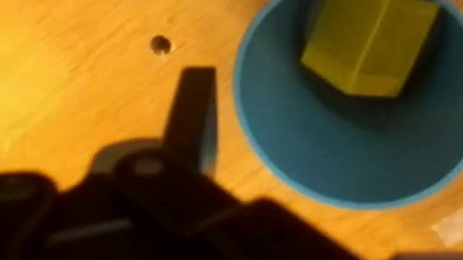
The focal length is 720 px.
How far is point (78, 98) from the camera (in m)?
0.32
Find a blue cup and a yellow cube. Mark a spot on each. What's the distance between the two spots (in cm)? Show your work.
Blue cup: at (369, 154), depth: about 23.1 cm
Yellow cube: at (374, 21), depth: about 23.2 cm
Gap across the image: about 4.3 cm
Depth gap = 23.2 - 23.1 = 0.1 cm
Total distance = sqrt(gap across the image^2 + depth gap^2) = sqrt(4.3^2 + 0.1^2) = 4.3 cm
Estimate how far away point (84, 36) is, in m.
0.31
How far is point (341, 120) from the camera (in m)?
0.25
